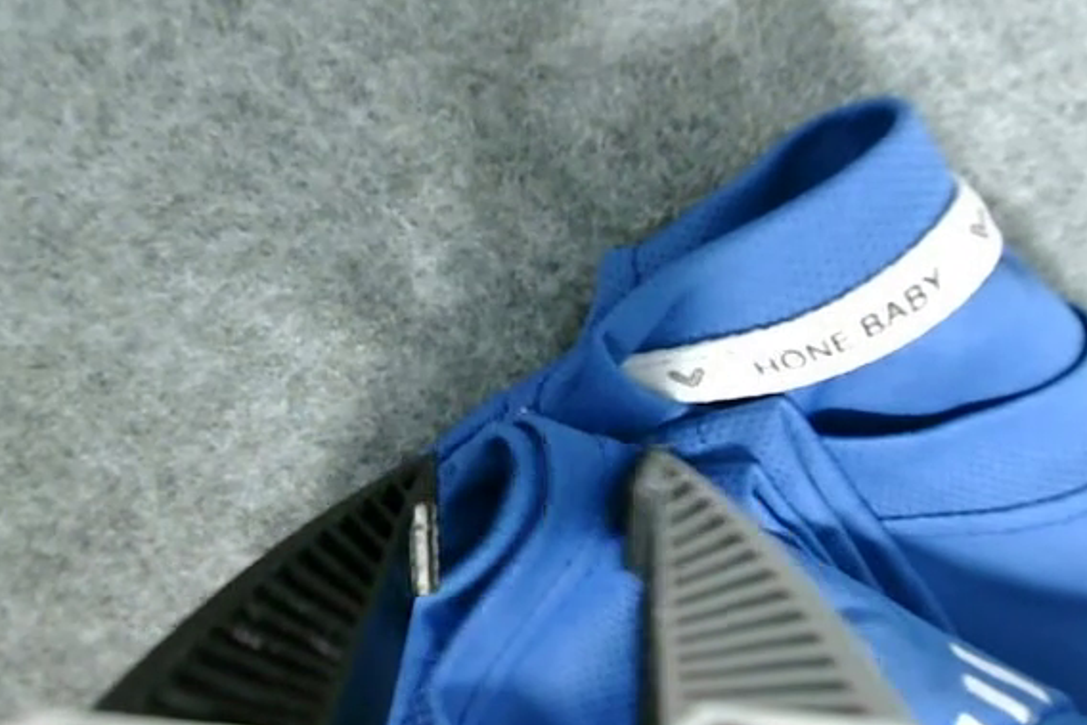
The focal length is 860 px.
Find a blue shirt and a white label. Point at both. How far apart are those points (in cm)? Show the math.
Blue shirt: at (865, 523), depth ≈ 13.1 cm
White label: at (825, 343), depth ≈ 11.4 cm
Difference across the image ≈ 3.0 cm
Depth difference = 13.1 - 11.4 = 1.7 cm
Distance = √(difference across the image² + depth difference²) = √(3.0² + 1.7²) = 3.4 cm
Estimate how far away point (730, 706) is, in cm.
8.0
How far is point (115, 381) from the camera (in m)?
0.143
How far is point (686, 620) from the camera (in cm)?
9.1
